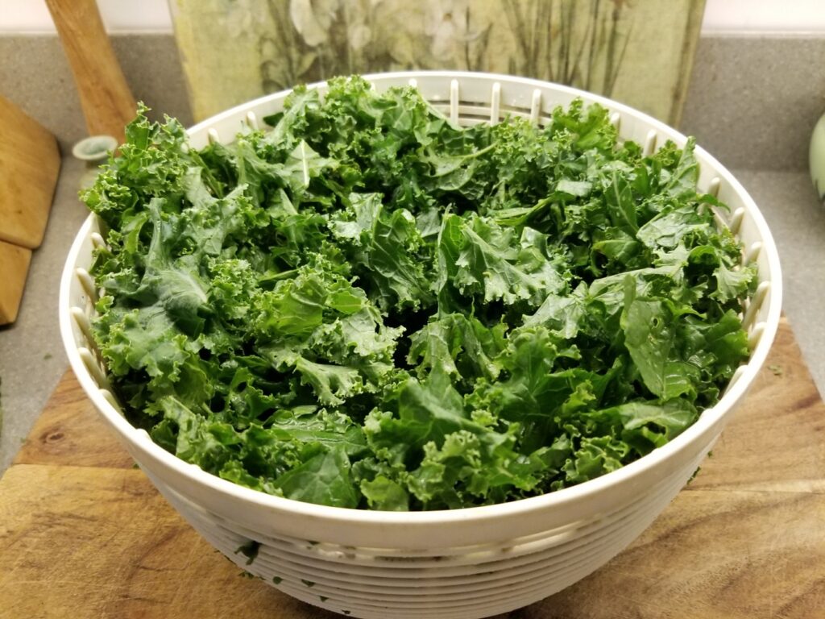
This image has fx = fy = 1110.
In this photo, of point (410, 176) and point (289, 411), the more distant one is point (410, 176).
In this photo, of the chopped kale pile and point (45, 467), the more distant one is point (45, 467).
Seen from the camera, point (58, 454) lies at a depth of 0.47 m.
